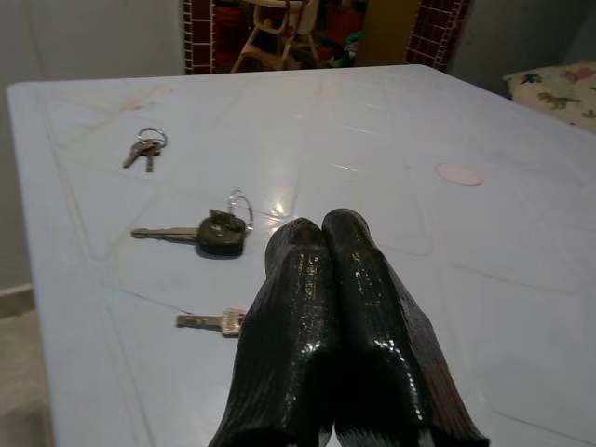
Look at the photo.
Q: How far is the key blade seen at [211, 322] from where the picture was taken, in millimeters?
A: ~221 mm
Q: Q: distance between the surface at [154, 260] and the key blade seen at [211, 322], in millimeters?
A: ~68 mm
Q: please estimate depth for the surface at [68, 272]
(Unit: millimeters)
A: ~239 mm
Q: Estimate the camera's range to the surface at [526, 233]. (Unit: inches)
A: ~13.7 in
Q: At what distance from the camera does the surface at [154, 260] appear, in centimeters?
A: ~25.7 cm
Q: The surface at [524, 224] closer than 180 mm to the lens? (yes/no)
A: no
